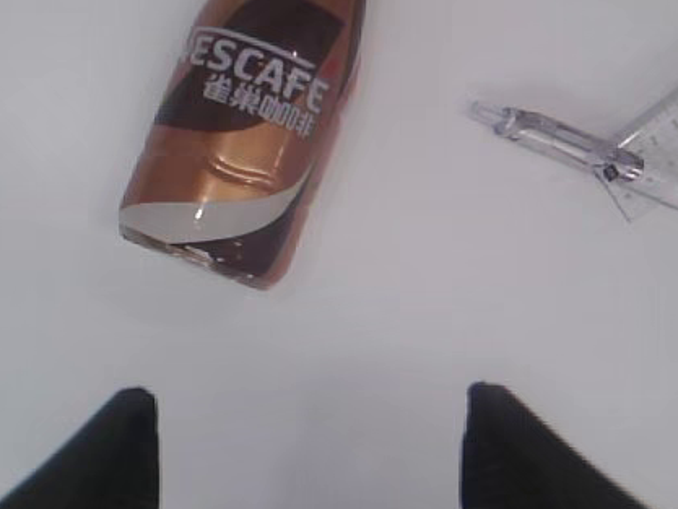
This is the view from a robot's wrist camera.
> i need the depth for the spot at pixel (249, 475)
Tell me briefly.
From where the picture was taken, the spot at pixel (249, 475) is about 29.4 cm away.
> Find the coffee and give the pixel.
(256, 114)
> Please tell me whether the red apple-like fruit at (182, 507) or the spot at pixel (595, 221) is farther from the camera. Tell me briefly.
The camera can't see the red apple-like fruit from here.
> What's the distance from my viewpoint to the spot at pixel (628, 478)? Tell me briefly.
The spot at pixel (628, 478) appears at a camera distance of 31.3 cm.
